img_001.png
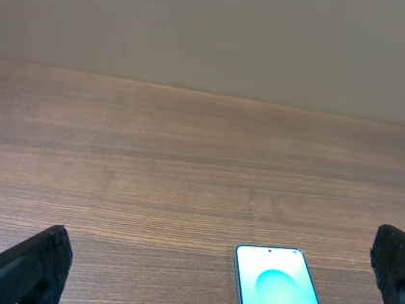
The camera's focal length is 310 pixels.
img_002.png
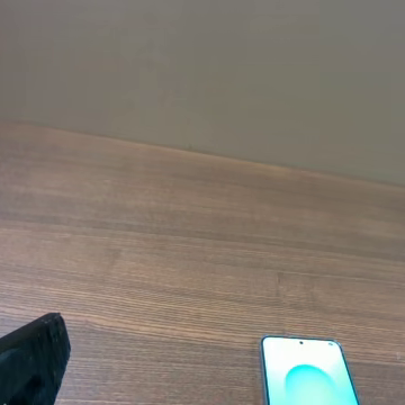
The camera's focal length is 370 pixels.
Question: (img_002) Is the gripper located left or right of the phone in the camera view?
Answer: left

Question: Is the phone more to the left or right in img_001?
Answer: right

